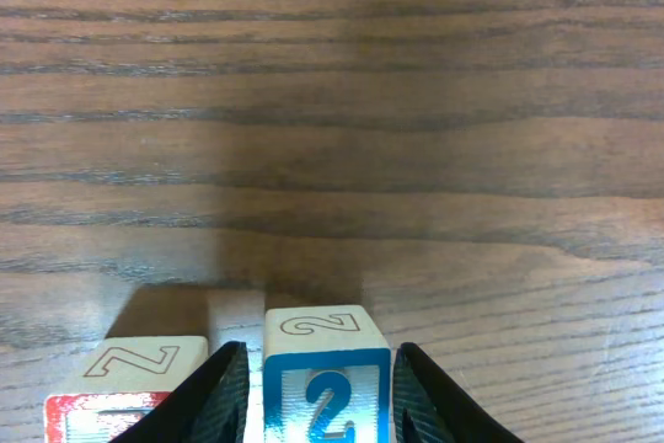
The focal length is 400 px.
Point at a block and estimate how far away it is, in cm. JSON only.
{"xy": [327, 352], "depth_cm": 8.9}
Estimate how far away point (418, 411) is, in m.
0.07
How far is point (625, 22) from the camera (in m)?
0.12
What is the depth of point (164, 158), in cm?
11.0
